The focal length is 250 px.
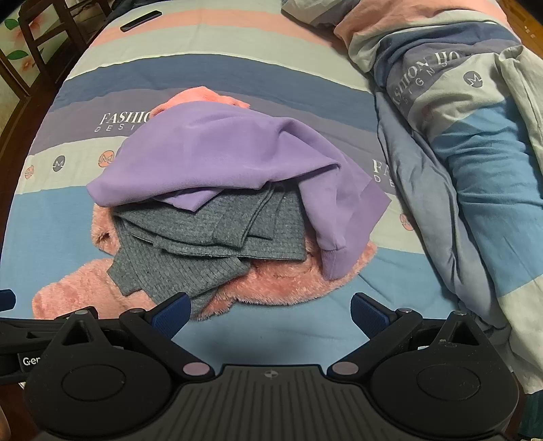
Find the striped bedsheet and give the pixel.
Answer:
(237, 78)

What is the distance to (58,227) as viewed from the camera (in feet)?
1.22

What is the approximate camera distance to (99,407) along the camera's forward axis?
1.43 inches

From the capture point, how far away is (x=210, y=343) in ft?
1.13

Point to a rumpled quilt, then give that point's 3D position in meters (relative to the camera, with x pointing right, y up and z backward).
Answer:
(475, 152), at (0.385, 0.161, -0.337)

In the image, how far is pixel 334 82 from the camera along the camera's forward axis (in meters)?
0.53

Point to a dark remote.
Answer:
(141, 21)

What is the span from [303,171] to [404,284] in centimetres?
26.6

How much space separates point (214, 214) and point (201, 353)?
20.9cm

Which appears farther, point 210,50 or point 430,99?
point 210,50

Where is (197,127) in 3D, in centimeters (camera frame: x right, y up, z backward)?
(-8.8, 13.5, -27.8)

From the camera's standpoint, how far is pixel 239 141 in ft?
0.95

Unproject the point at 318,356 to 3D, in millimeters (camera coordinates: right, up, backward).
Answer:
(72, -177, -348)

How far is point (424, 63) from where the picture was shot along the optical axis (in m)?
0.36

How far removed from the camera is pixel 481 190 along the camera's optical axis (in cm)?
33.0

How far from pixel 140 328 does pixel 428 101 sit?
1.875 ft

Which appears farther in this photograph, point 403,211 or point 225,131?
point 403,211

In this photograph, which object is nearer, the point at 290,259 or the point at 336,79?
the point at 290,259

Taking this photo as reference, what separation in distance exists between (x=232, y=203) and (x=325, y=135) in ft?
0.96

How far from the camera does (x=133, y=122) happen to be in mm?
442
